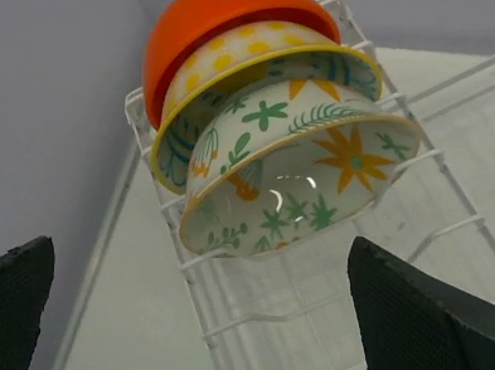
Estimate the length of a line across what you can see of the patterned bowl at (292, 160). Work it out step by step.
Physical span ~ 10.1 cm
Edge pixels: (186, 194), (409, 120)
Span in pixels = sqrt((409 - 186)**2 + (194 - 120)**2) = 235 px
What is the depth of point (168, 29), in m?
0.239
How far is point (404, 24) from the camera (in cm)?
53.1
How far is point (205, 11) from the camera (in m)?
0.229
